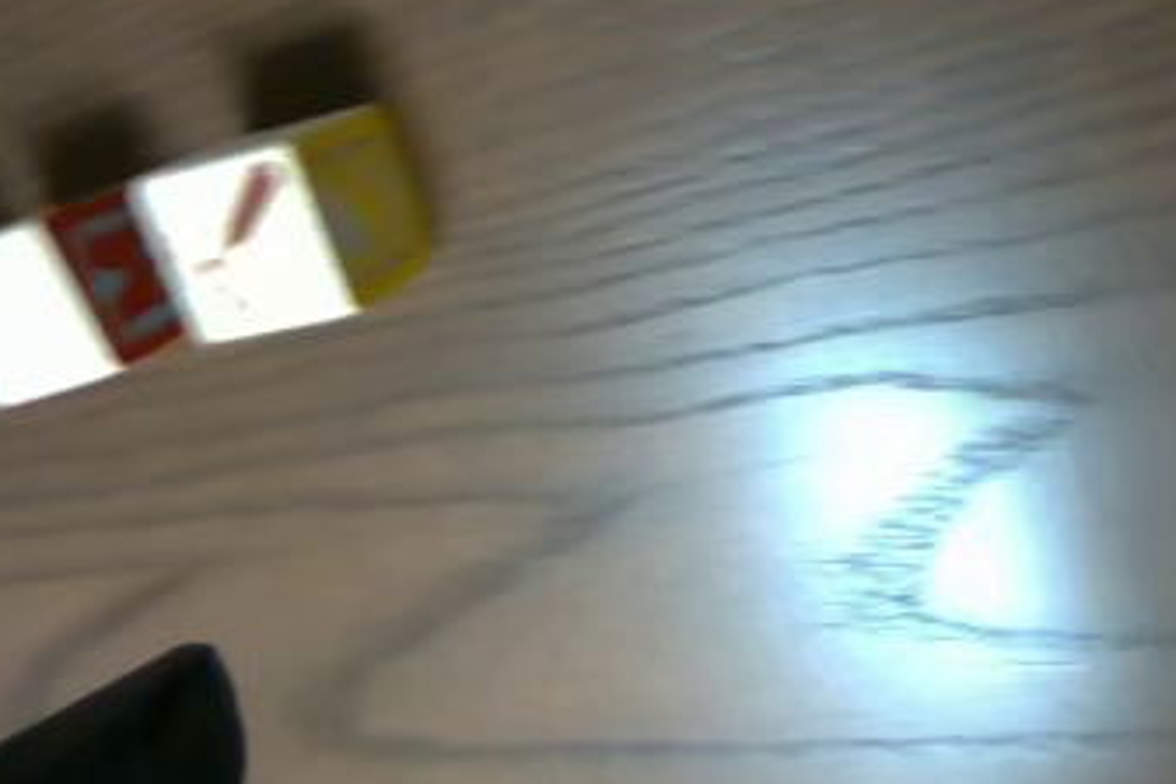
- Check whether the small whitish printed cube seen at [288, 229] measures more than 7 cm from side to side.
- no
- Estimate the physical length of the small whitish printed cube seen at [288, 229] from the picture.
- 4 cm
